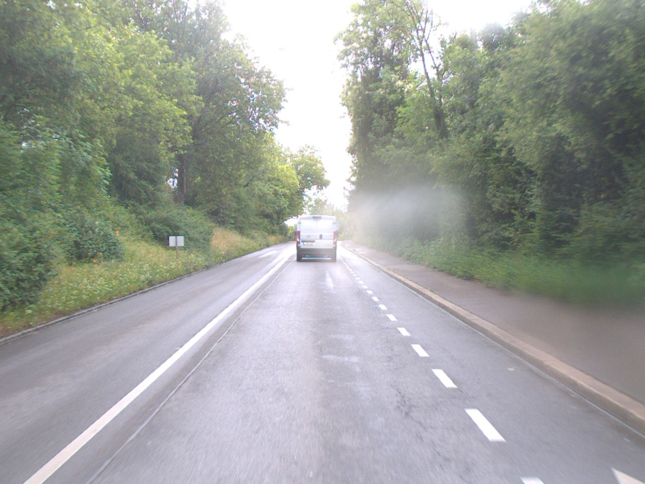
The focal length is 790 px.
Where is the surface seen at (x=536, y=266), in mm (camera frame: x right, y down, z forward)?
(4554, 498, 16830)

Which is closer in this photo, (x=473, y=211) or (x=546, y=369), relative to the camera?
(x=546, y=369)

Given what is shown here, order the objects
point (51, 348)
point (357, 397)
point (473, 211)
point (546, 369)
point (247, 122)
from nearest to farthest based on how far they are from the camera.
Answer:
1. point (357, 397)
2. point (546, 369)
3. point (51, 348)
4. point (473, 211)
5. point (247, 122)

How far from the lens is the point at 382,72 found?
4425cm

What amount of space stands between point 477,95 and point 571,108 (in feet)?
27.5

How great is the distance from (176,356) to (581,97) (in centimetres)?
656

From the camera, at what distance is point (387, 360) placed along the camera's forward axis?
9452mm

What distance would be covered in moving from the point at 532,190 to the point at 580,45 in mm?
7217

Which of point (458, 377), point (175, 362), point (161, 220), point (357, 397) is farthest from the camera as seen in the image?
point (161, 220)

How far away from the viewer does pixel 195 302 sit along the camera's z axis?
59.3 feet

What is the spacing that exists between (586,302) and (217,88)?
3853cm

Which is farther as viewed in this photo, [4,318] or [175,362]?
[4,318]

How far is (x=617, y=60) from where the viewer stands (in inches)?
409

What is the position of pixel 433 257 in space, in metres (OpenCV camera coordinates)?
(4.12, 0.56, 29.34)

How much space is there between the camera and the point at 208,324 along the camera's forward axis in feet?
44.6

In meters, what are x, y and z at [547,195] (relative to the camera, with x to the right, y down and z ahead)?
(4.77, -0.93, 16.75)

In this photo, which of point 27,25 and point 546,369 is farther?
point 27,25

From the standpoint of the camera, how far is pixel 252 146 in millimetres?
57075

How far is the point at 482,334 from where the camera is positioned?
1176 cm

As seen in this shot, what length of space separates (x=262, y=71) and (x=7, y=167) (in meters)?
36.6

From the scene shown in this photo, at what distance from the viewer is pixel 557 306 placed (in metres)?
13.9

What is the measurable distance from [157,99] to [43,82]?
63.5 feet

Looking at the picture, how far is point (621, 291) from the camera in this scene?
11.5 m
